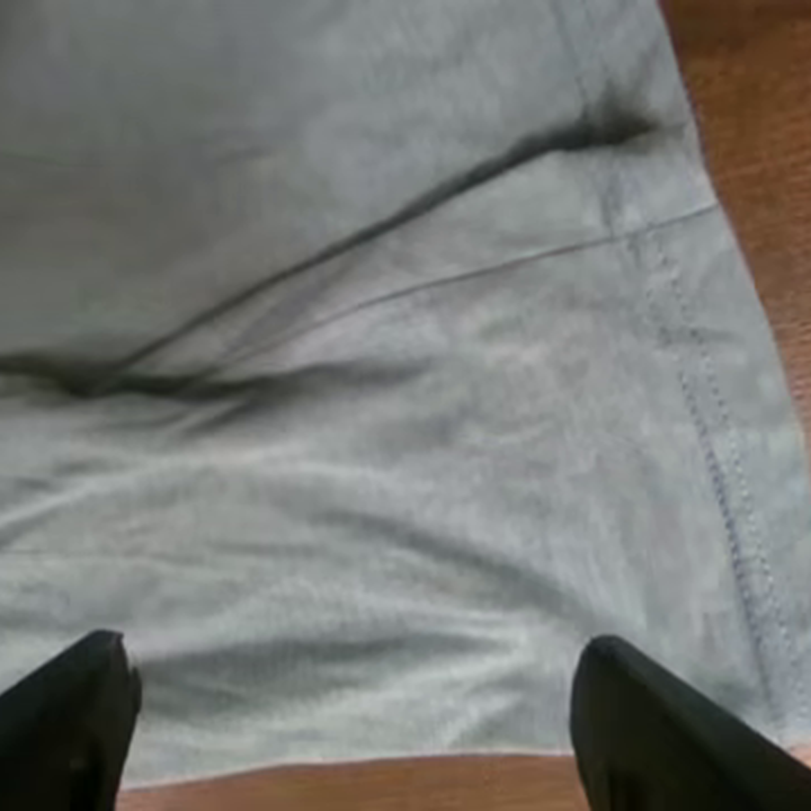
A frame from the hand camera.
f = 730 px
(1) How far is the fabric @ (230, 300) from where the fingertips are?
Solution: 118 mm.
